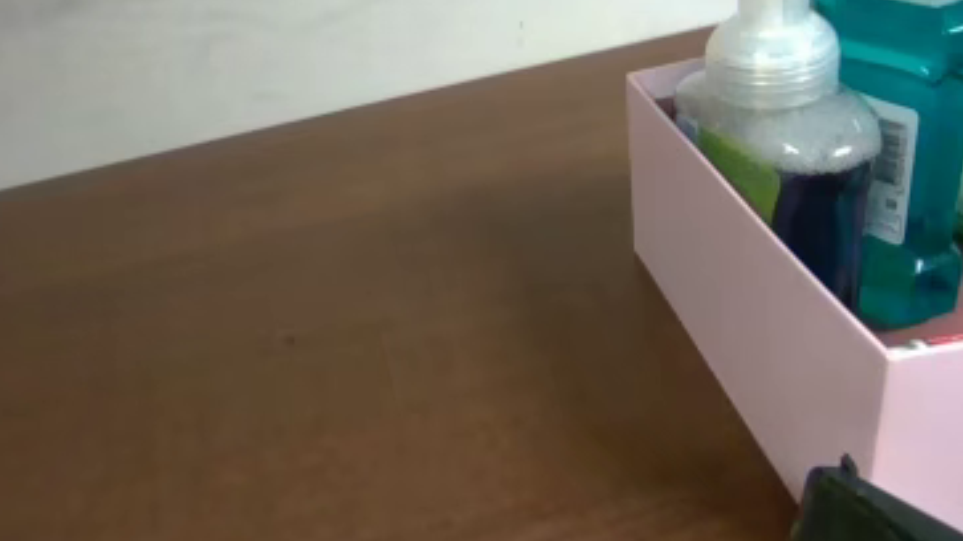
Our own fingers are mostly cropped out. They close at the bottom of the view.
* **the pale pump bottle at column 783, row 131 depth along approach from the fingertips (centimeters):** 20
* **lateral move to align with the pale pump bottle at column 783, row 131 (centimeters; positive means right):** 13
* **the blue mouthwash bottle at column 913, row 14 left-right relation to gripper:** right
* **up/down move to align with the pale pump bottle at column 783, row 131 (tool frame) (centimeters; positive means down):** 3
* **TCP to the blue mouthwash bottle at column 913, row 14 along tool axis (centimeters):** 21
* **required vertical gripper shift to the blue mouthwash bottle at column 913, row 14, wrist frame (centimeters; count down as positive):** -1
